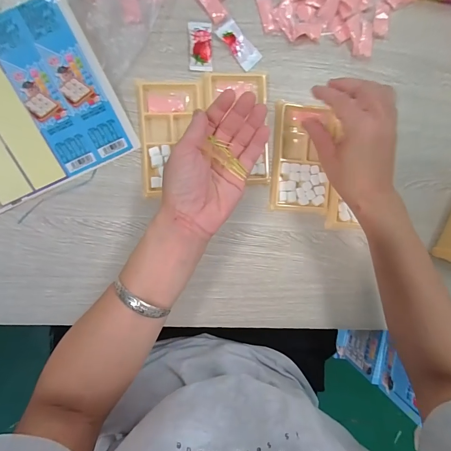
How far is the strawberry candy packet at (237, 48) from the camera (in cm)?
37.7
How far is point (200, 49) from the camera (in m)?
0.371
